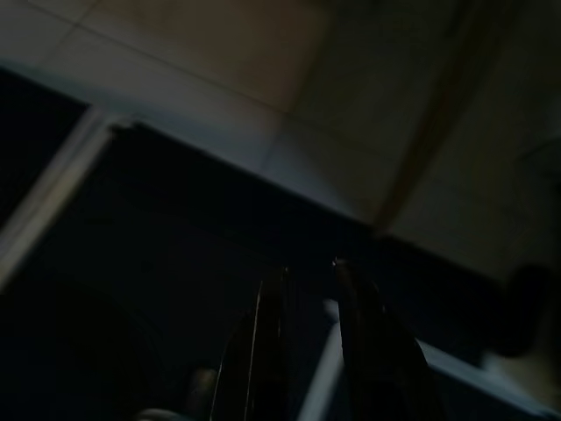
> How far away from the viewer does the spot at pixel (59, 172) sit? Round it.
69cm
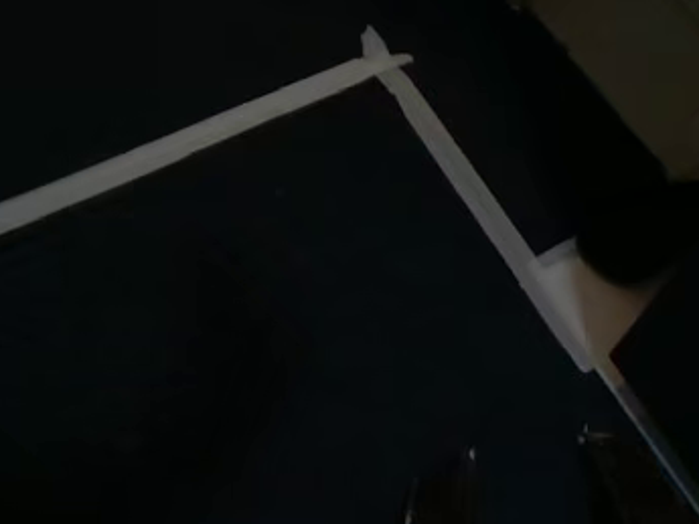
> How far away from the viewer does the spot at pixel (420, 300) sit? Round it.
76cm
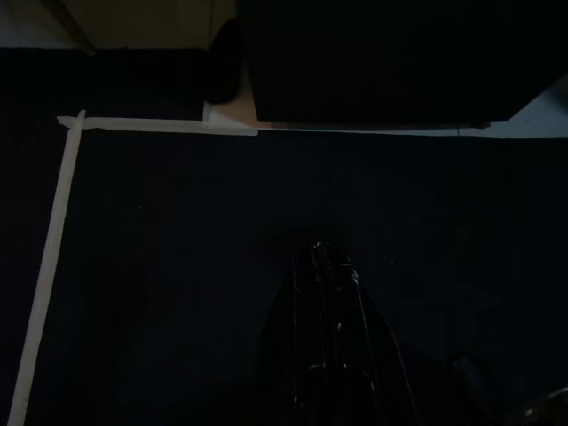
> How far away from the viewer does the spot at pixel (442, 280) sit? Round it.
67cm
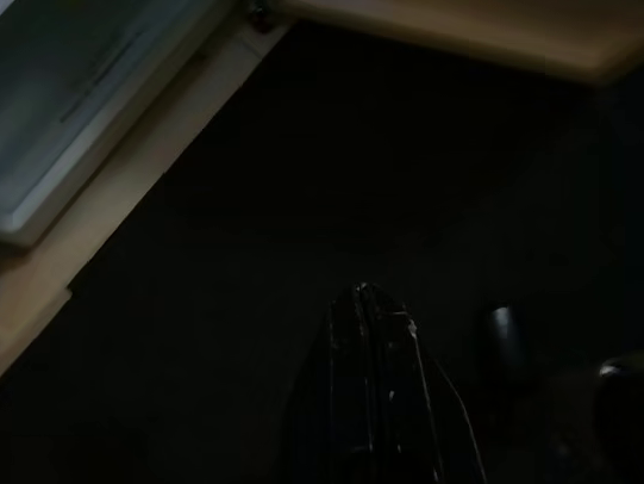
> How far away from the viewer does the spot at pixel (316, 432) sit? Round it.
7cm
